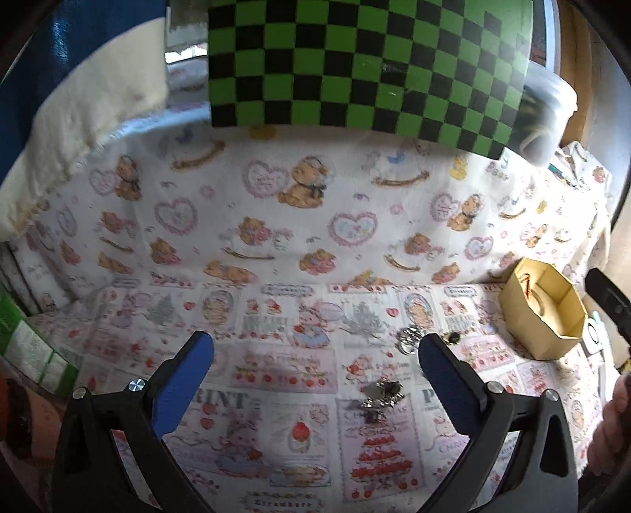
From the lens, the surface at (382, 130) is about 4.2 inches away.
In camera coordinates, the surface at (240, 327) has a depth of 6.9 inches.
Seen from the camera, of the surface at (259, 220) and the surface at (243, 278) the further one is the surface at (243, 278).
